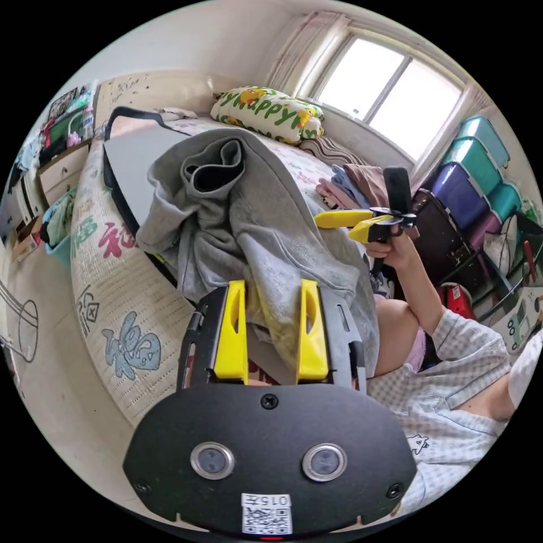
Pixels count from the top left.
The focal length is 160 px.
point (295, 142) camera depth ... 1.128 meters
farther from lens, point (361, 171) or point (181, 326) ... point (361, 171)
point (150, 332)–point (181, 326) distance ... 0.042 meters
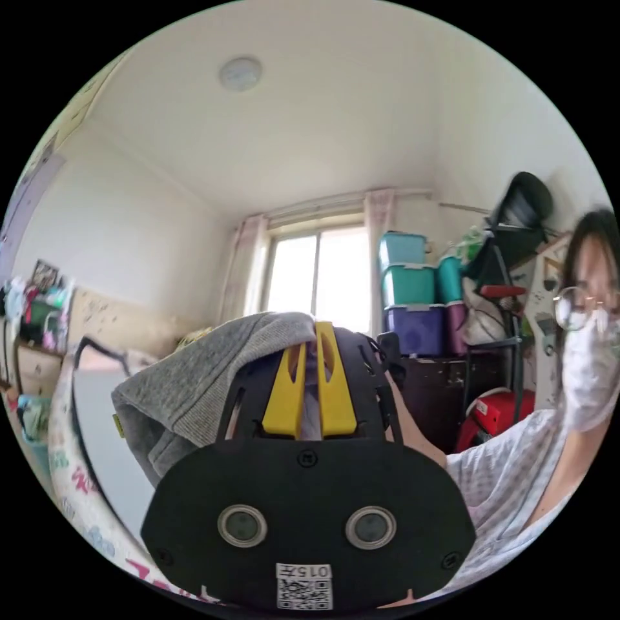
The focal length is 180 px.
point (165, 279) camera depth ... 1.892 meters
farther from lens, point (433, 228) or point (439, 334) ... point (433, 228)
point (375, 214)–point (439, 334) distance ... 1.680 meters
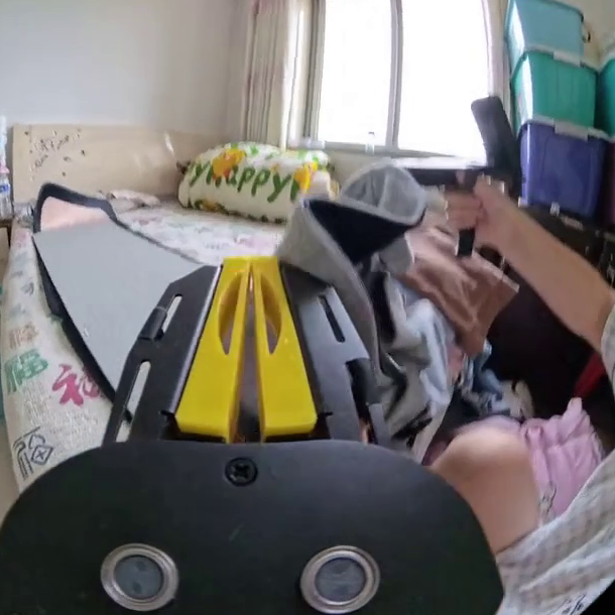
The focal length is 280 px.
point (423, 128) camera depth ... 1.708 meters
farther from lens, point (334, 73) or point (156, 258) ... point (334, 73)
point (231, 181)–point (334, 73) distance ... 1.392 meters
